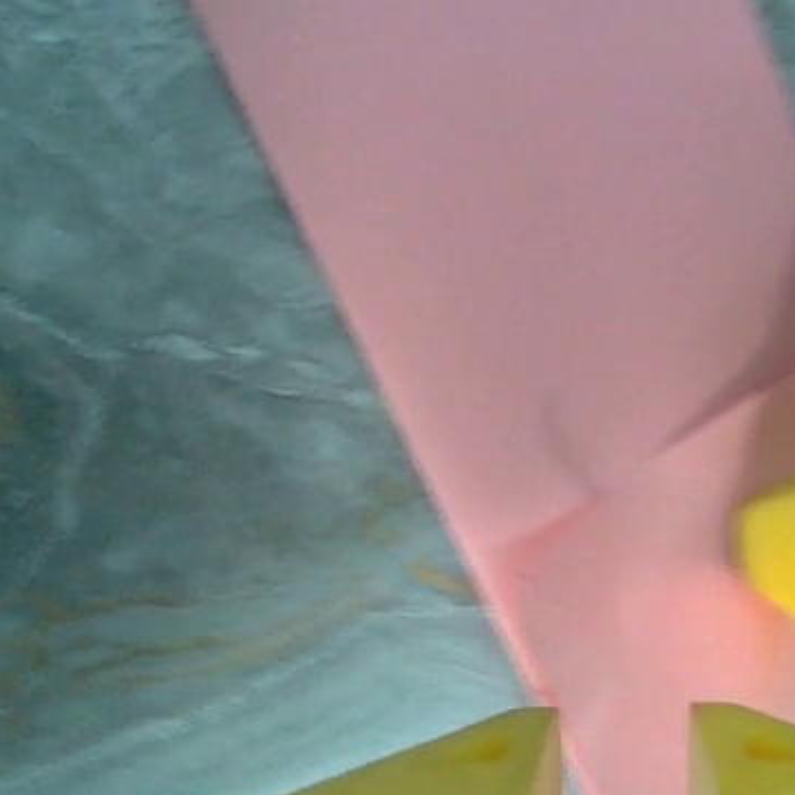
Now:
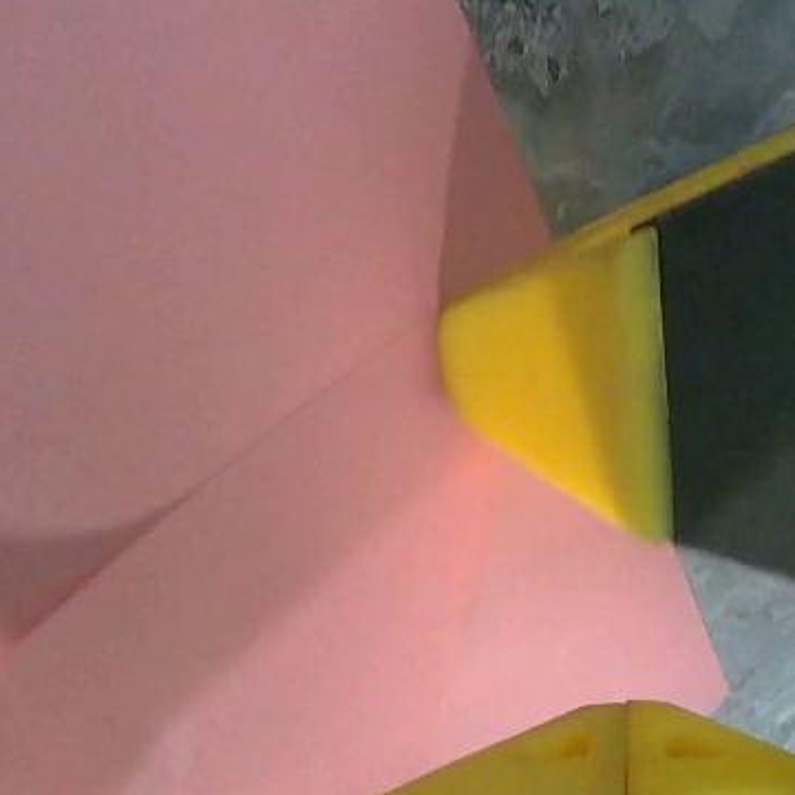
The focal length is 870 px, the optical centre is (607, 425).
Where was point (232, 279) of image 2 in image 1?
[727, 333]
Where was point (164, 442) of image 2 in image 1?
[678, 425]
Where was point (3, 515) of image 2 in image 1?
[598, 448]
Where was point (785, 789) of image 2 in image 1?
on the gripper
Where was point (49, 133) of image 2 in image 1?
[656, 241]
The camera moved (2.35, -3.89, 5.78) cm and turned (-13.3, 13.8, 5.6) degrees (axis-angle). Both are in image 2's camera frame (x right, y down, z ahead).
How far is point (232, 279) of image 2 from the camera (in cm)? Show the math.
Same point in image 1: (727, 333)
Lens distortion: small
With the camera's turn undone = (727, 333) rotated by (13.3, -13.8, -5.6) degrees = (496, 118)
Disparity in x = 496 − 232 = 264 px
Pixels from centre = 496 − 607 = -111 px
Depth = (focal length × move right − pixels from centre × move ahead) / disparity = (870 × 2.35 − (-111) × 5.78) / 264 = (2044.5 − (-641.58)) / 264 = 2686.08 / 264 = 10.2 cm
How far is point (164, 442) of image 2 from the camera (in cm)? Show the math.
Same point in image 1: (678, 425)
Lens distortion: small
With the camera's turn undone = (678, 425) rotated by (13.3, -13.8, -5.6) degrees = (455, 221)
Disparity in x = 455 − 164 = 291 px
Pixels from centre = 455 − 607 = -152 px
Depth = (focal length × move right − pixels from centre × move ahead) / disparity = (870 × 2.35 − (-152) × 5.78) / 291 = (2044.5 − (-878.56)) / 291 = 2923.06 / 291 = 10.0 cm
